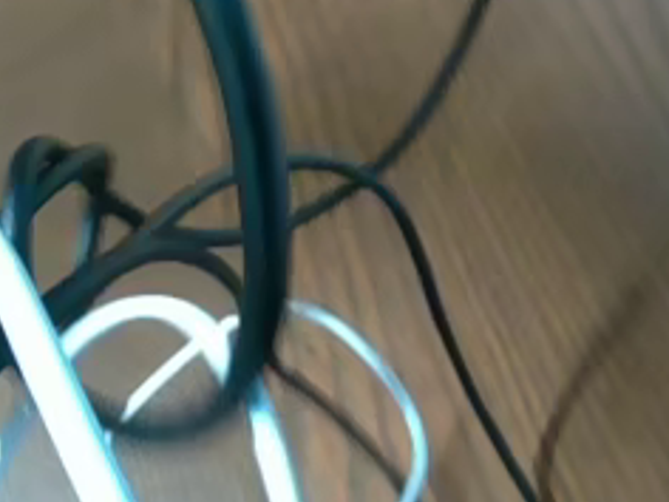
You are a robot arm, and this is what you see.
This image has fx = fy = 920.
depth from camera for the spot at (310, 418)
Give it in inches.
13.8
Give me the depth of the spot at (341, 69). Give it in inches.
17.6
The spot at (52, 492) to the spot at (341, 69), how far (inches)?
9.2
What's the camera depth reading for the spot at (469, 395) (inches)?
13.7
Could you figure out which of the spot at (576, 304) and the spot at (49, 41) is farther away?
spot at (49, 41)
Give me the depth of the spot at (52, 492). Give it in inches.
13.5
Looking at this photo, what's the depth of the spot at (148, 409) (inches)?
14.1
